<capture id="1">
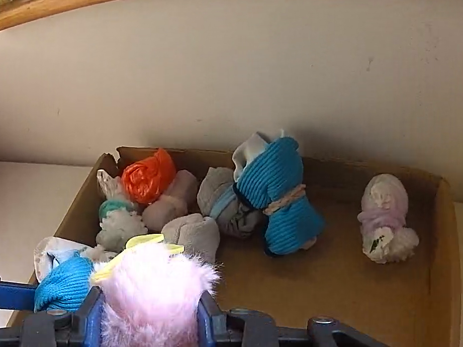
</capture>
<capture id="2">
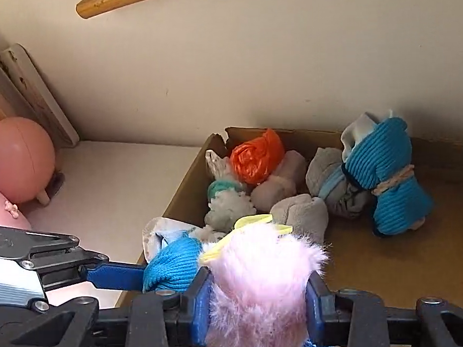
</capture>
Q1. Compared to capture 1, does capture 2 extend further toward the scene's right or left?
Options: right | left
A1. left

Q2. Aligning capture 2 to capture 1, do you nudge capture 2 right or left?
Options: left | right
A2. left

